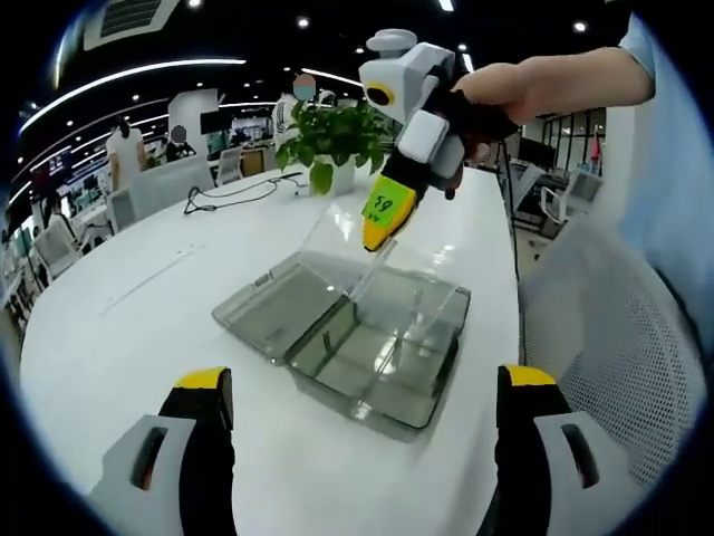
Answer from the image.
I need to know if the spot at column 524, row 300 is closer than 12 cm to the camera. -> No
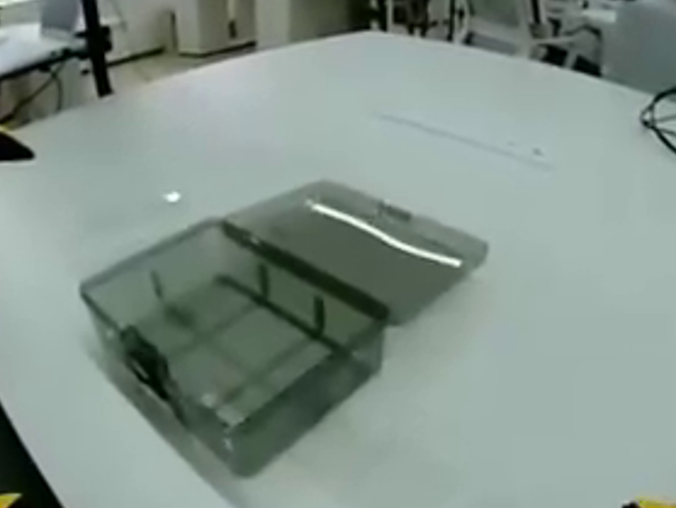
I need to know if the spot at column 514, row 32 is closer than 110 cm to the camera. -> No
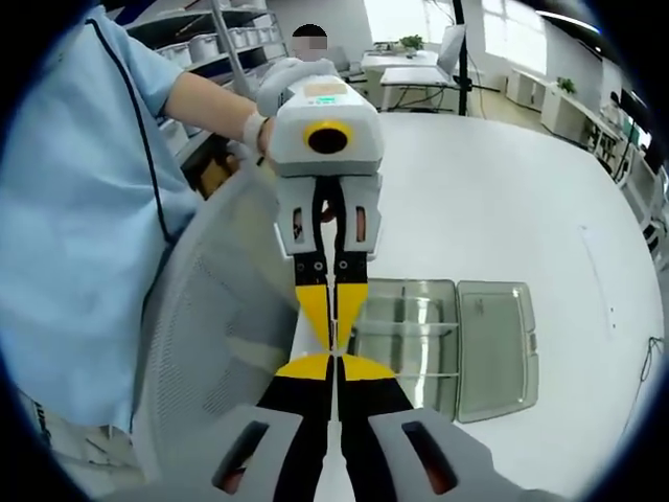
I need to know if the spot at column 374, row 326 is closer than 50 cm to the camera. -> Yes
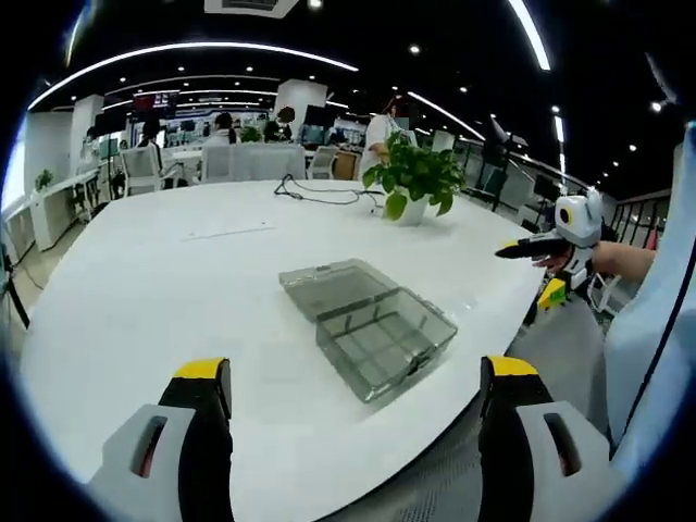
I need to know if the spot at column 340, row 231 is closer than 26 cm to the camera. -> No
